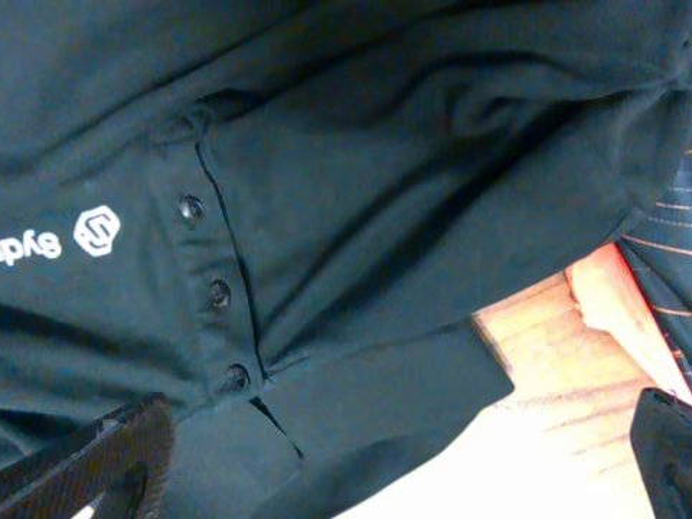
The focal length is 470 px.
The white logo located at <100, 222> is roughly two centimetres across.
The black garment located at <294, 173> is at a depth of twenty-three centimetres.
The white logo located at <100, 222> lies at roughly twenty-two centimetres from the camera.
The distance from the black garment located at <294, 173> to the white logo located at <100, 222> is ten centimetres.
